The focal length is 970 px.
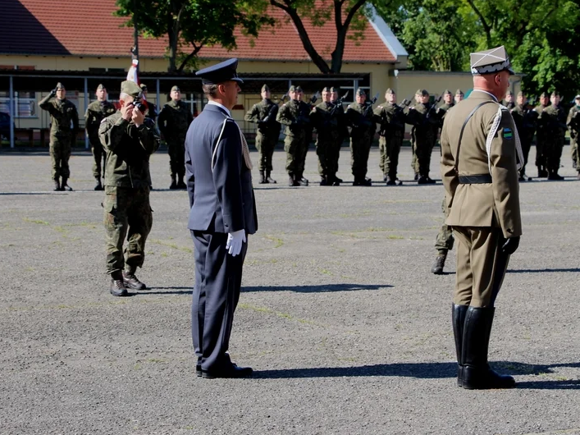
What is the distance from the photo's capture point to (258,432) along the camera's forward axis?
196 inches

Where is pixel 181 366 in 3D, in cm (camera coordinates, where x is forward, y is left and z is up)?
(636, 71, -98)

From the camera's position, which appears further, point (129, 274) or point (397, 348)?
point (129, 274)

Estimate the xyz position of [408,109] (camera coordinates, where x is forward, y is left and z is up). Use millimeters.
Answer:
(21326, -2625, 2380)

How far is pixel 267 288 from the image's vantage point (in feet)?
30.2

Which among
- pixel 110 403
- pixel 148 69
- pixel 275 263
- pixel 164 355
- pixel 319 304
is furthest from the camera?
pixel 148 69

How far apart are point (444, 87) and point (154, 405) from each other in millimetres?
47832

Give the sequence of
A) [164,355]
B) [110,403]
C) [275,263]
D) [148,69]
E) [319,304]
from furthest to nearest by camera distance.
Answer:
[148,69] > [275,263] > [319,304] > [164,355] > [110,403]

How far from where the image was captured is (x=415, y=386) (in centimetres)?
585

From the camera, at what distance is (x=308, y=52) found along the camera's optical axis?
44.8 m

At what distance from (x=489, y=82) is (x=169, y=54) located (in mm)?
39258

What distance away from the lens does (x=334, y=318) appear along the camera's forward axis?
784 centimetres

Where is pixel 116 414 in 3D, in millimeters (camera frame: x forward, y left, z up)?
(5308, 952, -1081)

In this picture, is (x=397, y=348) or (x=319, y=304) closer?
(x=397, y=348)

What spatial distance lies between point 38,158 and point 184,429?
2629cm

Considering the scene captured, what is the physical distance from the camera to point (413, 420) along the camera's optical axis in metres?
5.20

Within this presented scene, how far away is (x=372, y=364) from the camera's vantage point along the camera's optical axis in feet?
21.1

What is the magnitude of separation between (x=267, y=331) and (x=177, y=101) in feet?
40.7

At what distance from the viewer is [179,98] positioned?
62.8ft

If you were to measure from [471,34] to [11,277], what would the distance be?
163 feet

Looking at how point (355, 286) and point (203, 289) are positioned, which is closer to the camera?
point (203, 289)

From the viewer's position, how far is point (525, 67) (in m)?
57.6

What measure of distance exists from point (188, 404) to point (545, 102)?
19.3 metres
